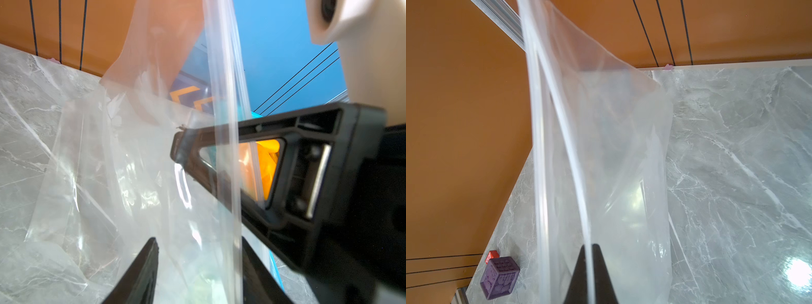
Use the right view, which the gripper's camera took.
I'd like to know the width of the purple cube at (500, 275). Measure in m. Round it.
0.08 meters
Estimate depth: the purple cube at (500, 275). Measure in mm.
387 millimeters
